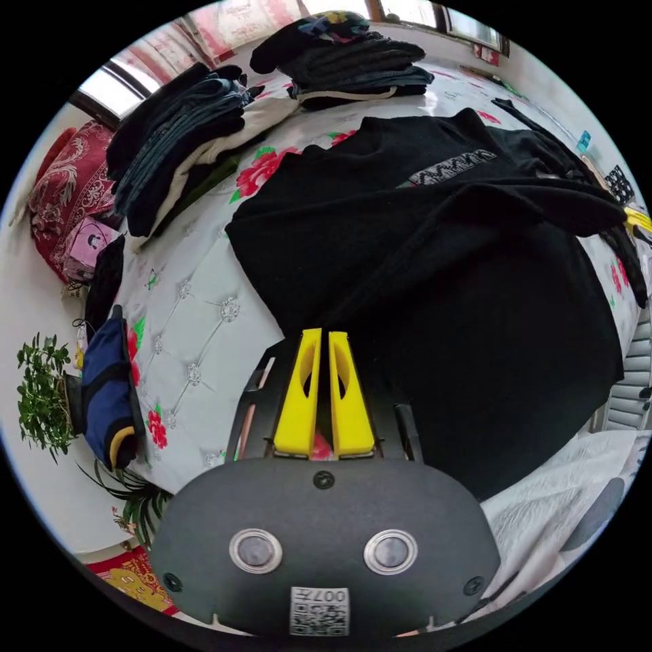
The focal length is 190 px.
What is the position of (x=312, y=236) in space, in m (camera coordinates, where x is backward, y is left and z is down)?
(-0.180, 0.016, -0.096)

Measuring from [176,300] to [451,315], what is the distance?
13.70 inches

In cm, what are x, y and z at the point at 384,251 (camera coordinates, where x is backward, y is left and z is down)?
(-16.8, -5.2, -7.5)

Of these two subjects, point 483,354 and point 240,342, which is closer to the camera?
point 483,354

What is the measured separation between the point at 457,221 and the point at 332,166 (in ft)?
0.54

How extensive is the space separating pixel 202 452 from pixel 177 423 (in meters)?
0.06

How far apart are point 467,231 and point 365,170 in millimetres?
137

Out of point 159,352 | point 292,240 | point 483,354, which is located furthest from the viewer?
point 159,352

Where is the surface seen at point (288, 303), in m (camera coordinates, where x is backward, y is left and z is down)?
(-0.182, 0.039, -0.027)

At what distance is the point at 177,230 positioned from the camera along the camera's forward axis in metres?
0.26

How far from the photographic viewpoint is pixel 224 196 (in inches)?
9.48

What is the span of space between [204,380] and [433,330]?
259mm

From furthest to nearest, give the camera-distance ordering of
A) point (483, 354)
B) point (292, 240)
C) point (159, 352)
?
point (159, 352), point (292, 240), point (483, 354)

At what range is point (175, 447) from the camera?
8.06 inches

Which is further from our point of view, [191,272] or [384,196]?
[191,272]

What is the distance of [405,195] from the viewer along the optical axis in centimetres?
16.5

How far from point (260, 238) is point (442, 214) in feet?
0.65

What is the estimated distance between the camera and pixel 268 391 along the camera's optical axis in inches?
3.12

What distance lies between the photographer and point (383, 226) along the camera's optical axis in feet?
0.56

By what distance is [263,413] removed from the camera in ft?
0.23

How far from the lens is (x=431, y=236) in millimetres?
156

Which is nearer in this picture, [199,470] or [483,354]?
[483,354]

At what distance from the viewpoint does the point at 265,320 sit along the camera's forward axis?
19.2 centimetres
